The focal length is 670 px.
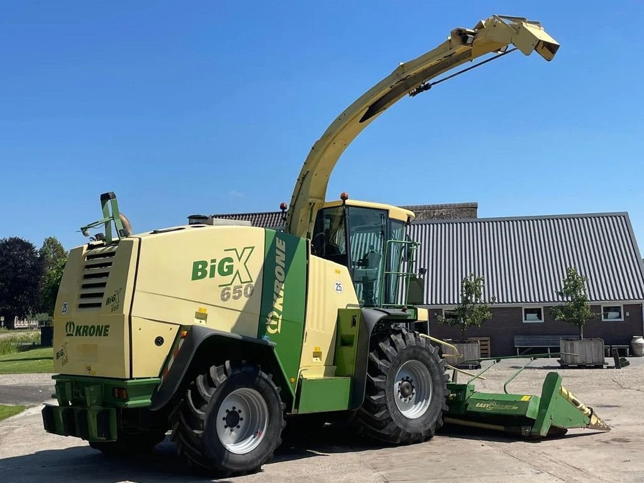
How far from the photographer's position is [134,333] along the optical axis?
6758 millimetres

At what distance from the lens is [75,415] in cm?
707

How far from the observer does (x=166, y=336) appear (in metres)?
6.96

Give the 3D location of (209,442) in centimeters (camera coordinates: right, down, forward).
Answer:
(-117, 209, 691)

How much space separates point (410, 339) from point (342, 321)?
3.66ft

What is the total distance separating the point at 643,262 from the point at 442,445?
2286 cm

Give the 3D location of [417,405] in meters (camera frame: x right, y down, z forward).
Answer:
(1.36, 2.33, 9.41)

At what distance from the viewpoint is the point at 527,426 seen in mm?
9094

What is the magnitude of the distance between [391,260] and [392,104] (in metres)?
2.32

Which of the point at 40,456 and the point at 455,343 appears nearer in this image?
the point at 40,456

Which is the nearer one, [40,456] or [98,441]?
[98,441]

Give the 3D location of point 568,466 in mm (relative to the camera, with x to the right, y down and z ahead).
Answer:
(2761, 2515, 7441)

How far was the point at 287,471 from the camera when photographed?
7434mm

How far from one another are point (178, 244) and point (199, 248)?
0.85 feet

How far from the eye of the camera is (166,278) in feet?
23.1

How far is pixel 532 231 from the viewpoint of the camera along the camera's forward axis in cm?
3125

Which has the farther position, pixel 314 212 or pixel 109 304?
pixel 314 212

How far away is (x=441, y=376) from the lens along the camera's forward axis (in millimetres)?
9562

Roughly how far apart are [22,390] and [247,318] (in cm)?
1261

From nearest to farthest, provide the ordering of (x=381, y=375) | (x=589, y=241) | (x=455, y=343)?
(x=381, y=375) → (x=455, y=343) → (x=589, y=241)

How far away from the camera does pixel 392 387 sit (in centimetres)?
891

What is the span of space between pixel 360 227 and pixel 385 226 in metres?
0.50

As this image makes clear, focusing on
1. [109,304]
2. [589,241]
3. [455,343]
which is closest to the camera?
[109,304]
